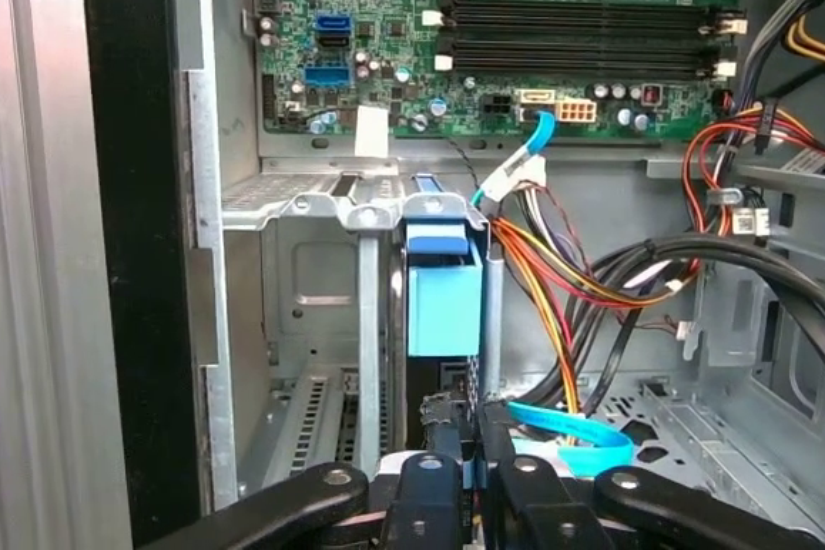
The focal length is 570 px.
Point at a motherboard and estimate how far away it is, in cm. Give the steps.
Position in the image: (466, 0)
Edge pixels: (258, 3), (737, 3)
Size in pixels = 737 − 258 = 479 px
True size ≈ 24.4 cm
Depth = focal length × true size / size in pixels = 570 × 24.4 / 479 = 29.0 cm
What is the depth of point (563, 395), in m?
0.265
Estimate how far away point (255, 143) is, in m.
0.292
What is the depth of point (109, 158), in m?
0.133
